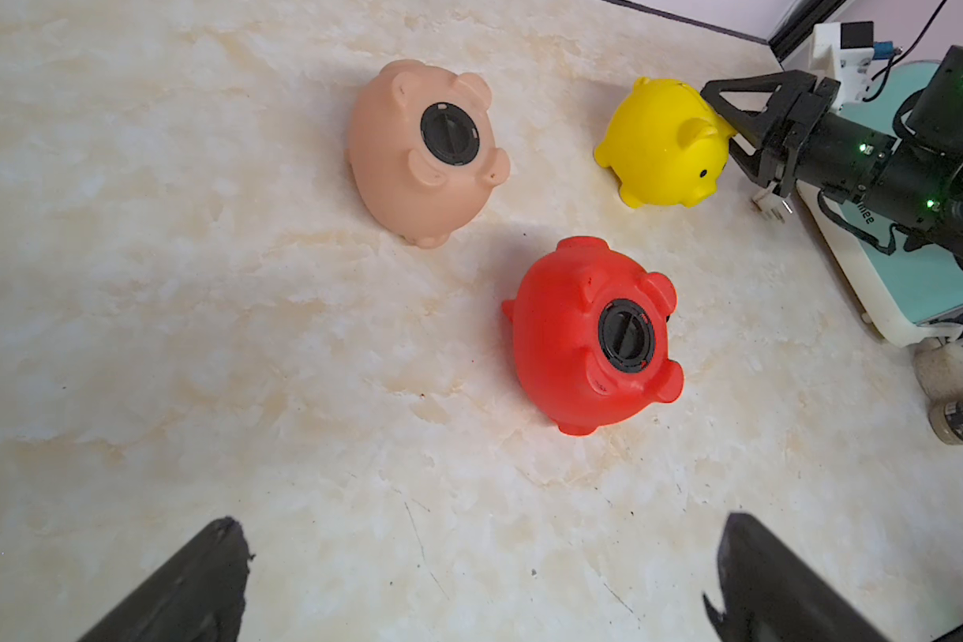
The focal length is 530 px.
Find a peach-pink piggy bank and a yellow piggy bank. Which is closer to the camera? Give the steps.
Peach-pink piggy bank: at (426, 158), depth: about 33.5 cm
Yellow piggy bank: at (663, 148), depth: about 46.1 cm
Comparison: 33.5 < 46.1
Closer to the camera: peach-pink piggy bank
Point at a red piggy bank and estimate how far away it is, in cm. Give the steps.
Location: (590, 313)
Edge pixels: (514, 361), (675, 298)
Size in pixels = sqrt((675 - 514)^2 + (361 - 298)^2) = 173 px
Real size: about 11.4 cm
Depth = focal length * real size / size in pixels = 530 * 11.4 / 173 = 34.9 cm
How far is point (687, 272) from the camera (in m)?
0.514
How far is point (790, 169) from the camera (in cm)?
45.1
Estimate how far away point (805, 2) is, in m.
0.874
